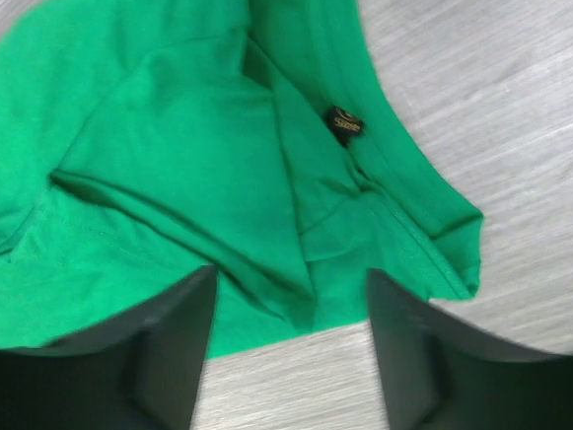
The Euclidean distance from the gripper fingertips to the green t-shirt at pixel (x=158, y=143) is eleven centimetres.
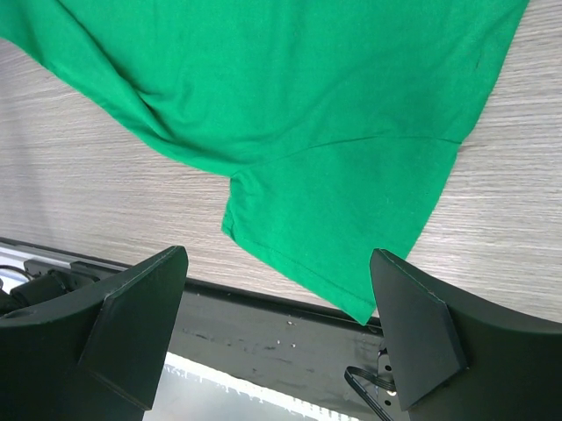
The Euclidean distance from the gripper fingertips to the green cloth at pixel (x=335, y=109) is sixteen centimetres.
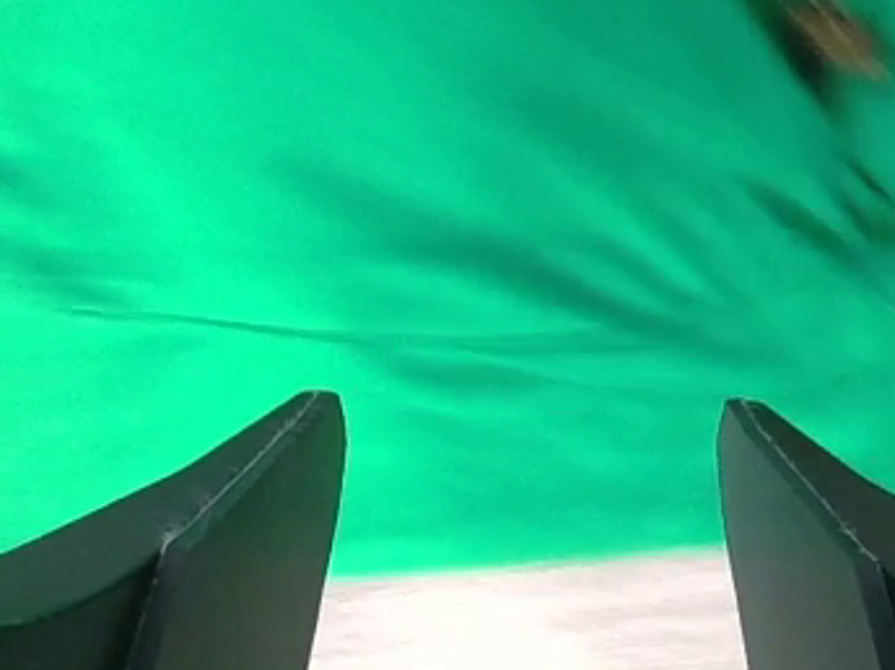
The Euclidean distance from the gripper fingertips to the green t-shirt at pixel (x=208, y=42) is eleven centimetres.
